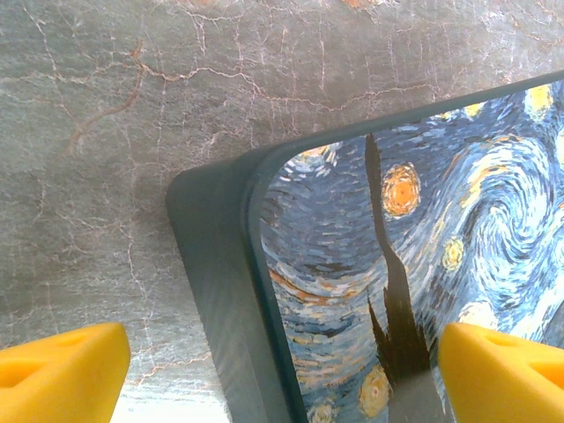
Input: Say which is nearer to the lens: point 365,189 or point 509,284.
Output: point 365,189
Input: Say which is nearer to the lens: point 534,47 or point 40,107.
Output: point 40,107
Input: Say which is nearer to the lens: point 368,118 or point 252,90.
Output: point 252,90
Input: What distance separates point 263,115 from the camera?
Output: 144 mm
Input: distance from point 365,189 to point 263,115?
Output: 81 mm
